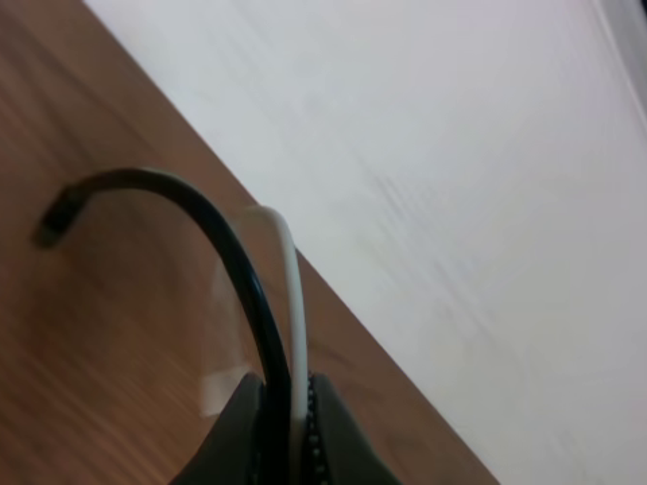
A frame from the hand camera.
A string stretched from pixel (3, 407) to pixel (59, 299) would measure 8.1 centimetres.
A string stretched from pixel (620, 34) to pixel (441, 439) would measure 56.9 centimetres.
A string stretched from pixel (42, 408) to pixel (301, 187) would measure 31.5 centimetres.
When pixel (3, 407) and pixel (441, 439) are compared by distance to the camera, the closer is pixel (3, 407).
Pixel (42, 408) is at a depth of 28.4 centimetres.
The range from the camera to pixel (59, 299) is 31.4 centimetres.
